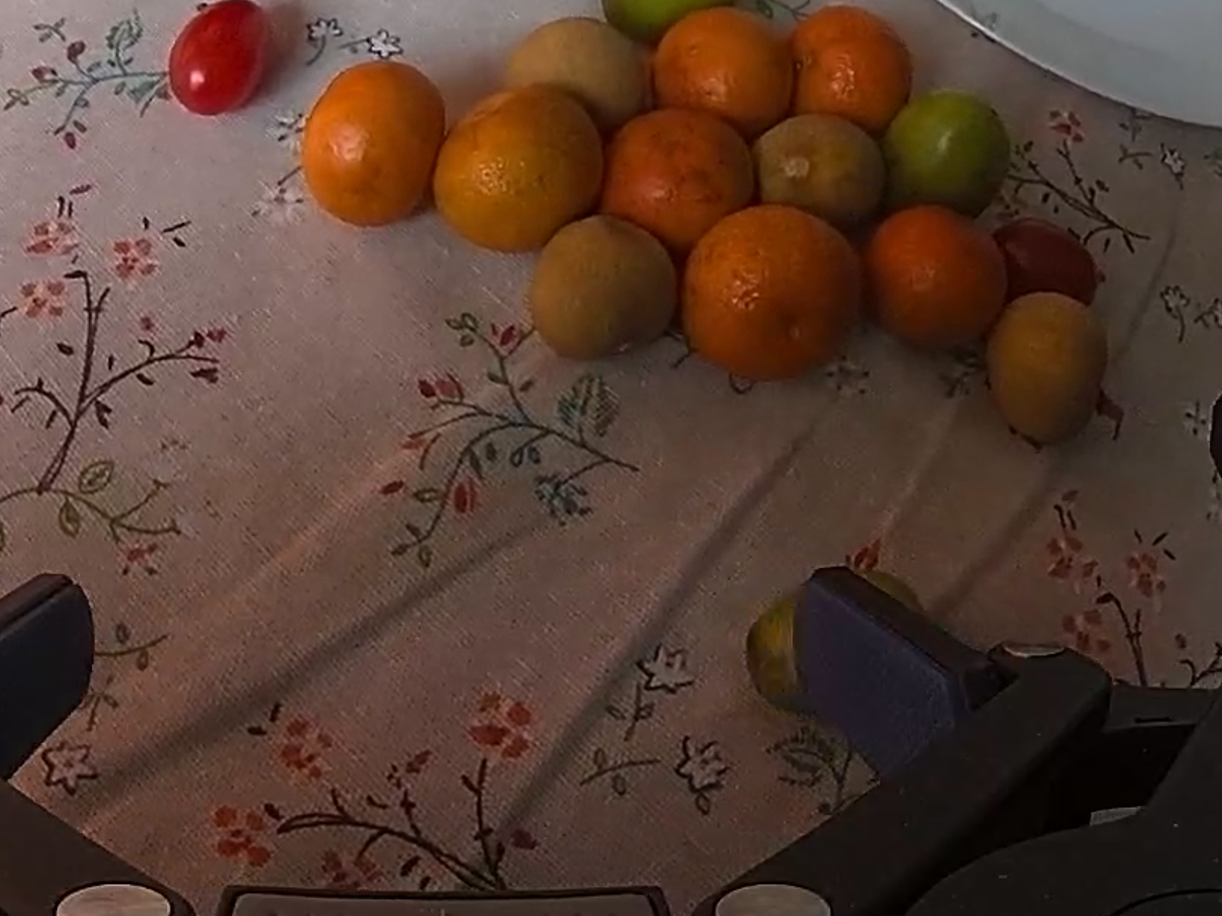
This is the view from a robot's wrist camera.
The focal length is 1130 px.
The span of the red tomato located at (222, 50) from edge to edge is 2 cm.
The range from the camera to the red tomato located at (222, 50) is 23 cm.
